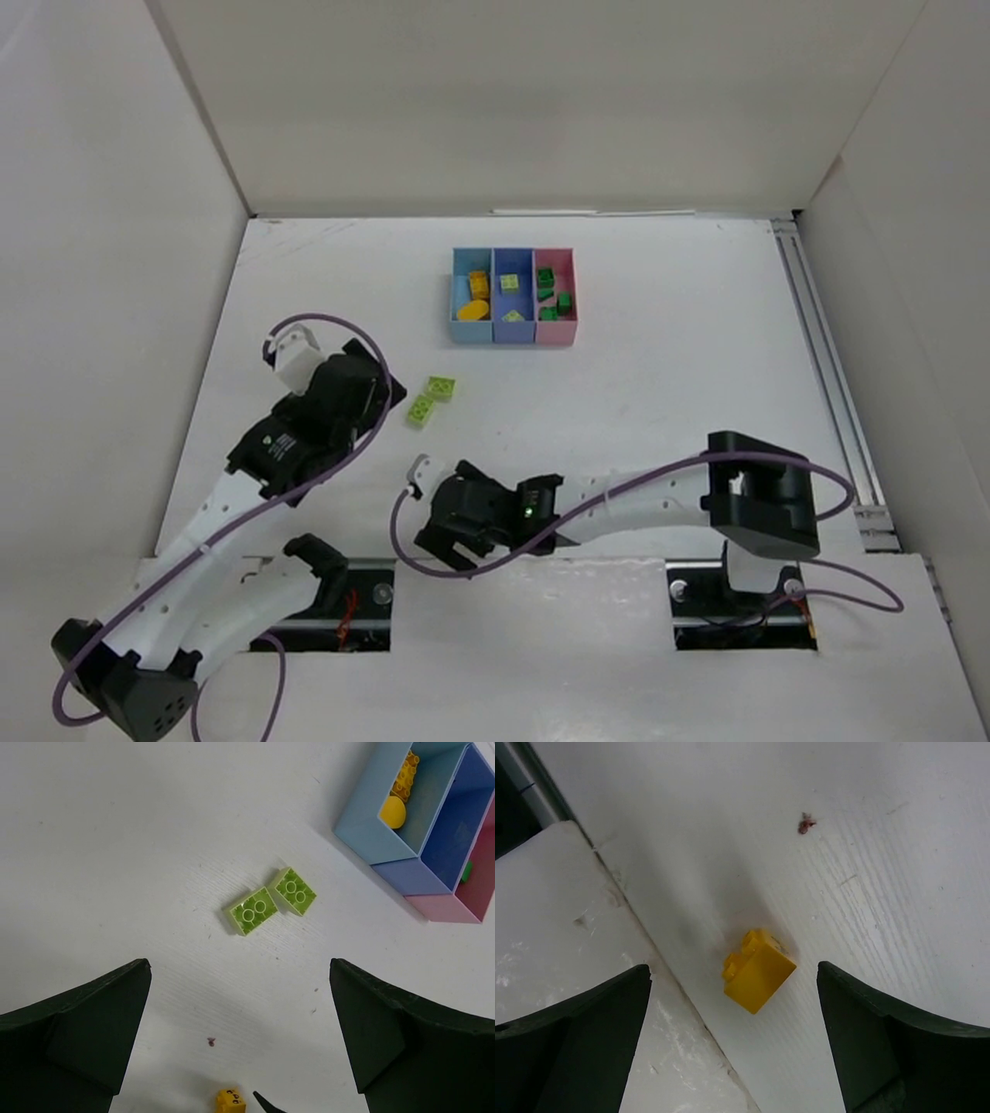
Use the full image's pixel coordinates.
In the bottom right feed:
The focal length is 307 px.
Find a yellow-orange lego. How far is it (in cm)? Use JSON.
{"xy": [759, 969], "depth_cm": 14.2}
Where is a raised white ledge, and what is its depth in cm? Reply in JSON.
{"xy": [564, 934], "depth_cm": 16.3}
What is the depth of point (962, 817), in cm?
15.6
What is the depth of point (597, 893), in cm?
15.9
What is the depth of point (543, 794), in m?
0.150
